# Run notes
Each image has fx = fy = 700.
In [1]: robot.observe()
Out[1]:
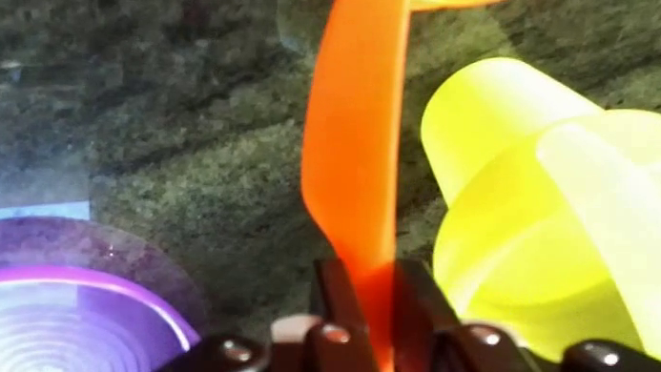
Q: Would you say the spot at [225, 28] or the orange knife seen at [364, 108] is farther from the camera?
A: It would be the spot at [225, 28].
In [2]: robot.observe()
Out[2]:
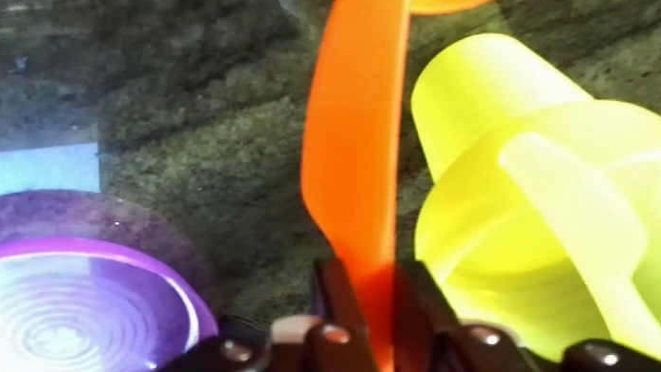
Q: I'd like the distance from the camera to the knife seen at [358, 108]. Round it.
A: It's about 16cm away.
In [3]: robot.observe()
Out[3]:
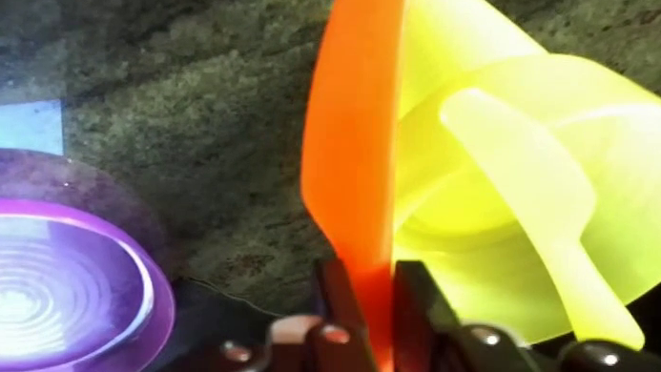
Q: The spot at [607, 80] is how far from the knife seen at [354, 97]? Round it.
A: The distance is about 10cm.
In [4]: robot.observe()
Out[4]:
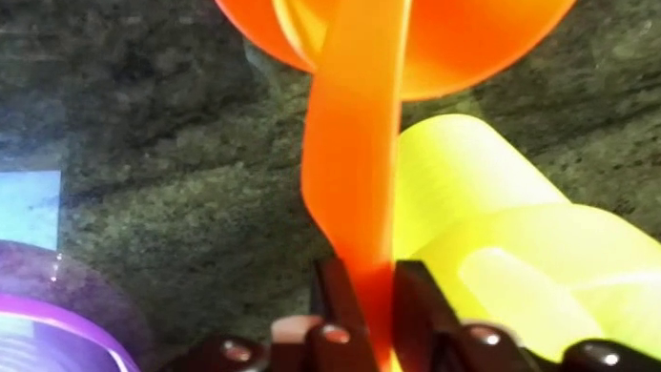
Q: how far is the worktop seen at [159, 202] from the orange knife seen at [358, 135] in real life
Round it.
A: I get 16cm.
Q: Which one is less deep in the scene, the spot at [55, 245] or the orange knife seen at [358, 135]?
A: That's the orange knife seen at [358, 135].
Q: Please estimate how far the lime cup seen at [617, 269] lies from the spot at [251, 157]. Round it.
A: About 16cm apart.
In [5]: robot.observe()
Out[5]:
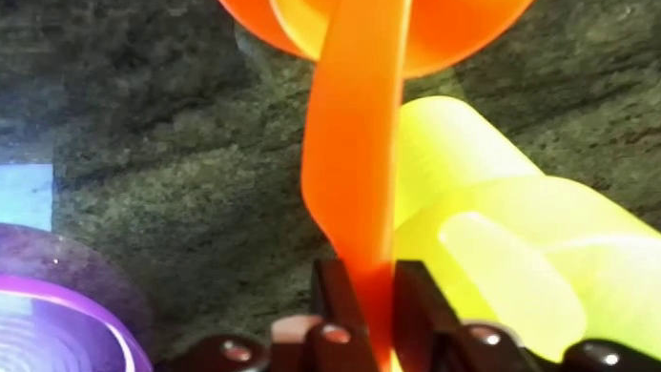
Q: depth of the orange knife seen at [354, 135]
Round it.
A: Its depth is about 17cm.
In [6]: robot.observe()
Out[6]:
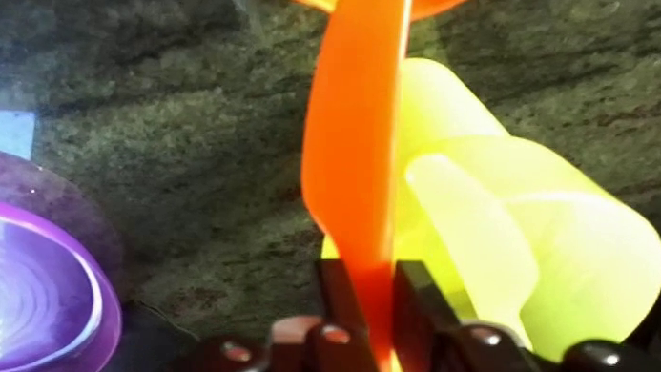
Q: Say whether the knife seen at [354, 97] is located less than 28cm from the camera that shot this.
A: Yep.
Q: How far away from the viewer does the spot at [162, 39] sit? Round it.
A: Roughly 29cm.
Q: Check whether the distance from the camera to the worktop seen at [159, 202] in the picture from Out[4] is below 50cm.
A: Yep.
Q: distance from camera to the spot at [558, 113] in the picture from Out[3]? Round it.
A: I'd estimate 20cm.
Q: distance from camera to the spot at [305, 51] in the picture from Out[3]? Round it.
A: 32cm or so.
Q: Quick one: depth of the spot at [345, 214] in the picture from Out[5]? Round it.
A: 17cm or so.
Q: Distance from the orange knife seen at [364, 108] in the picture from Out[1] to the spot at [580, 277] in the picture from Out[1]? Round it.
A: It comes to 16cm.
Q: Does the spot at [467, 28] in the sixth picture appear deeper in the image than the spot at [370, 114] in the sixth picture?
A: Yep.
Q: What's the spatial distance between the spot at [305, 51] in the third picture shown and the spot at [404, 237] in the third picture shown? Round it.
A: It's about 10cm.
